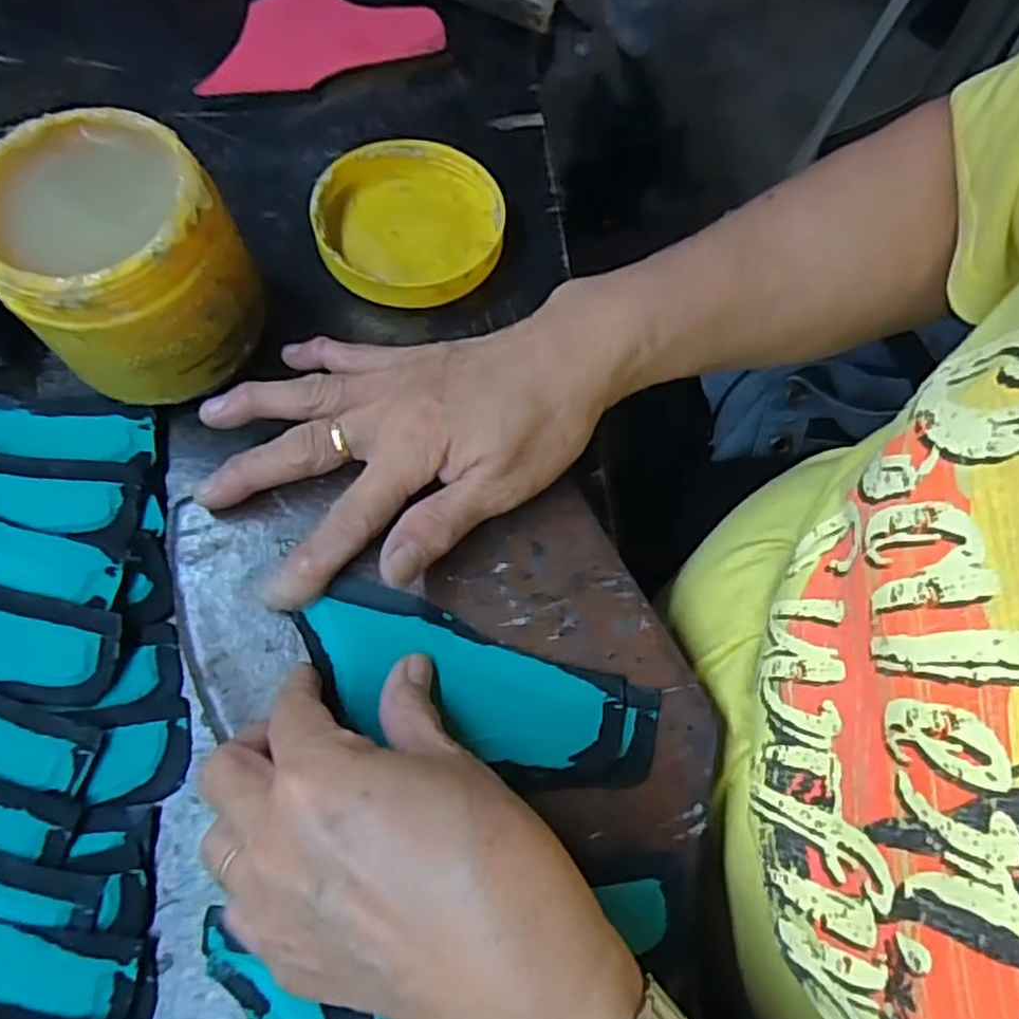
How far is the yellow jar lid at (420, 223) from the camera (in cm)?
36.7
